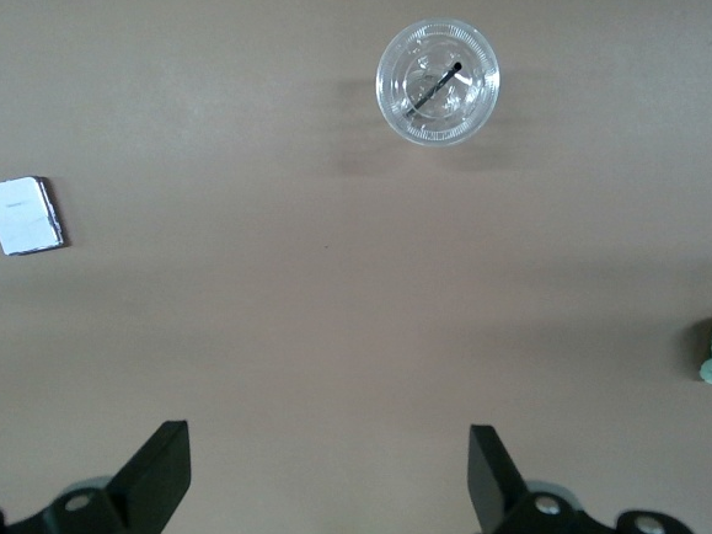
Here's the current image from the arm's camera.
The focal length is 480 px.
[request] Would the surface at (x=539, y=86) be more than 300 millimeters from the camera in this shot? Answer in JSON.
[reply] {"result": true}
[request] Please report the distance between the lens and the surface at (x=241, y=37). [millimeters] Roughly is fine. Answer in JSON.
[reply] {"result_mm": 516}
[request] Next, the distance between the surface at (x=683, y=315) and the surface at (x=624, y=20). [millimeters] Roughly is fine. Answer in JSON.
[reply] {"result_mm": 331}
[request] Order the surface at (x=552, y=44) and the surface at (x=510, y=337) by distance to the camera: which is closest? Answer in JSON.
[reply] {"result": "surface at (x=552, y=44)"}
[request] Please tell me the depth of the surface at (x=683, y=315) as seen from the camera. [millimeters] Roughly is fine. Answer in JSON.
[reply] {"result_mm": 536}
